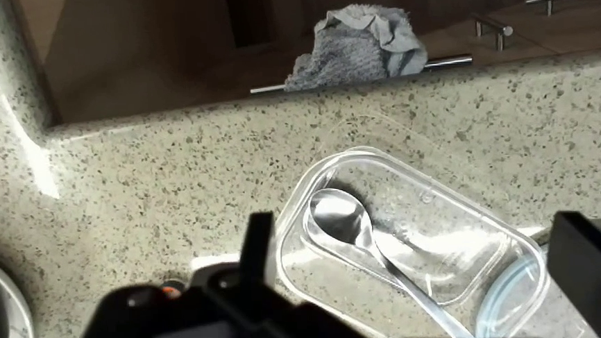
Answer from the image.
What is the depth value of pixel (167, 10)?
It's 31.3 inches away.
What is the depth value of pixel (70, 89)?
It's 19.0 inches away.
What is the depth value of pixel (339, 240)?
It's 16.4 inches away.
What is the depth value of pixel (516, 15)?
It's 33.2 inches away.
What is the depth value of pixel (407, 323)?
It's 17.6 inches away.
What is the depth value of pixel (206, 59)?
It's 36.9 inches away.
